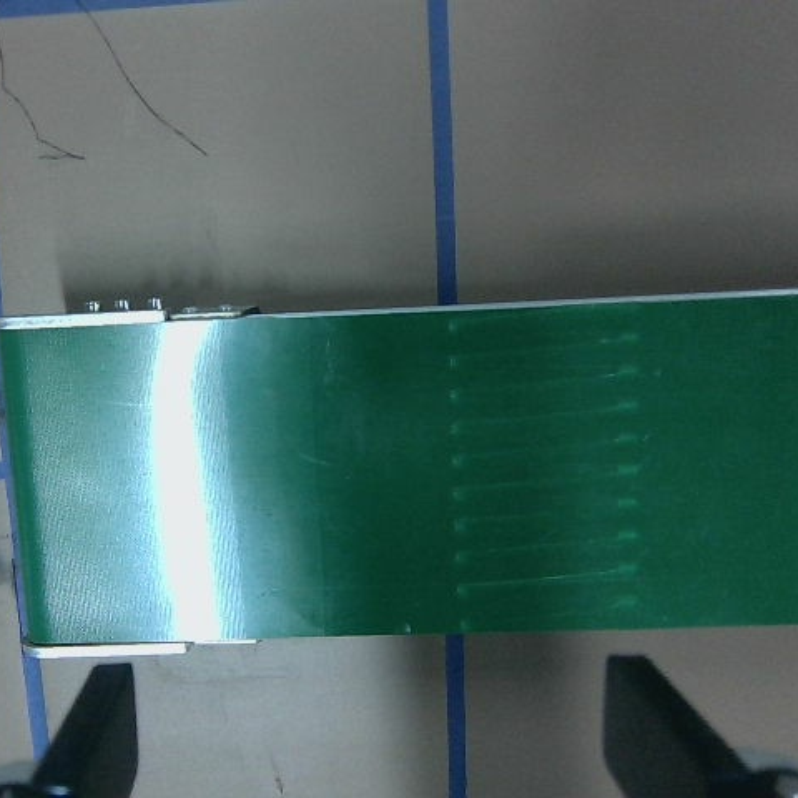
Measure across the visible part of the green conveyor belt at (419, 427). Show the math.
Physical size ~ 14.7 cm
Edges: (415, 312), (427, 632)
Size in pixels = sqrt((427 - 415)**2 + (632 - 312)**2) = 320 px
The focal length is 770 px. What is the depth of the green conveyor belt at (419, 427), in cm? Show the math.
Distance from the camera = focal length * physical size / size in pixels = 770 * 14.7 / 320 = 35.4 cm
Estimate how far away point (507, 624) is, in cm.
35.3
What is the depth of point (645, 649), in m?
0.426
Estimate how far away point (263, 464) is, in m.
0.352
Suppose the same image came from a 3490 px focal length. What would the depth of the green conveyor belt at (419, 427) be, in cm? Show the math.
Distance from the camera = focal length * physical size / size in pixels = 3490 * 14.7 / 320 = 160.3 cm
